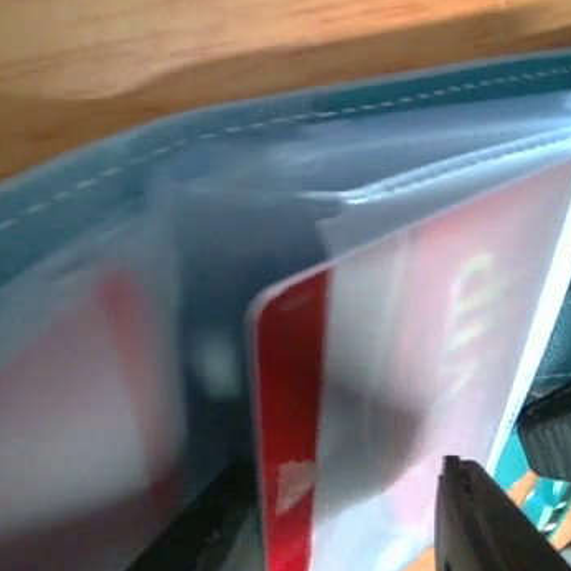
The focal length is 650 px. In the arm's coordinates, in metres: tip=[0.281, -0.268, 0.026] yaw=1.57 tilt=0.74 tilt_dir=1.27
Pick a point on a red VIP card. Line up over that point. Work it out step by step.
Red VIP card: at (390, 352)
Spot straight below the gripper: (354, 494)
Gap right in the picture ≈ 0.005 m
Gap up in the picture ≈ 0.027 m
Picture right, in the arm's axes = (cos(yaw), sin(yaw)) = (cos(1.57), sin(1.57)) = (0.001, 1.000)
Picture up, in the arm's axes = (-sin(yaw), cos(yaw)) = (-1.000, 0.001)
Move = gap right × picture right + gap up × picture up = 0.005 × (0.001, 1.000) + 0.027 × (-1.000, 0.001) = (-0.027, 0.005) m
New position = tip + move = (0.281, -0.268) + (-0.027, 0.005) = (0.254, -0.263) m
Distance to move = √((-0.027)² + 0.005²) = 0.027 m
Lined up already (within 0.02 m)? 0.027 ≥ 0.02, so no
